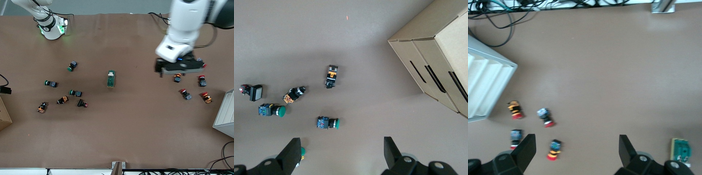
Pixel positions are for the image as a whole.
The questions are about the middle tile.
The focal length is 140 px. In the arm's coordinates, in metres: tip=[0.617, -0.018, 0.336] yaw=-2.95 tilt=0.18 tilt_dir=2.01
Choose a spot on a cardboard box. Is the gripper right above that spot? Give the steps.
Cardboard box: at (438, 58)
Going straight down, the gripper lands at: (343, 77)
Offset right in the image ≈ 0.178 m
Offset up in the image ≈ 0.082 m
Image right, in the arm's axes = (cos(yaw), sin(yaw)) = (cos(-2.95), sin(-2.95)) = (-0.982, -0.190)
Image up, in the arm's axes = (-sin(yaw), cos(yaw)) = (0.190, -0.982)
Move = offset right * image right + offset up * image up = 0.178 * (-0.982, -0.190) + 0.082 * (0.190, -0.982) = (-0.159, -0.114) m
Goal = tip + move = (0.617, -0.018) + (-0.159, -0.114) = (0.458, -0.132) m
Length of the move = sqrt((-0.159)^2 + (-0.114)^2) = 0.196 m
Lined up (within 0.02 m)? 0.196 >= 0.02, so no
